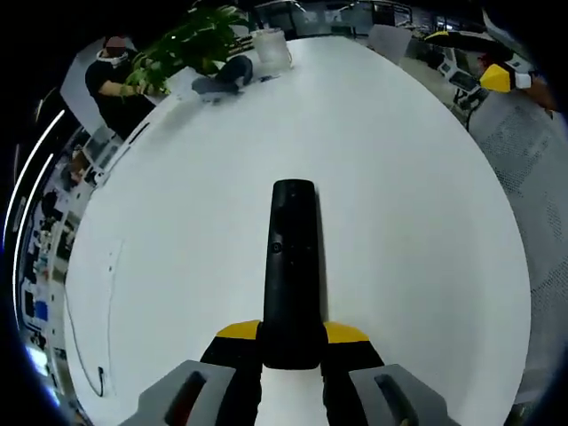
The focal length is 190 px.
Between the spot at 267,75 and the long black remote control at 291,266, the nearer to the camera turns out to be the long black remote control at 291,266.
The depth of the white table at 417,231 is fourteen centimetres.
Between the spot at 330,340 and the spot at 445,155, the one that comes first in depth is the spot at 330,340.
Between the spot at 146,321 and the spot at 176,189, the one more in the foreground is the spot at 146,321.
From the viewpoint of this photo, the spot at 153,316 is fifteen centimetres away.
In the real scene, the white table at 417,231 and the long black remote control at 291,266 are separated by eleven centimetres, point to point.
The distance from the camera to the spot at 224,157 is twenty-three centimetres.
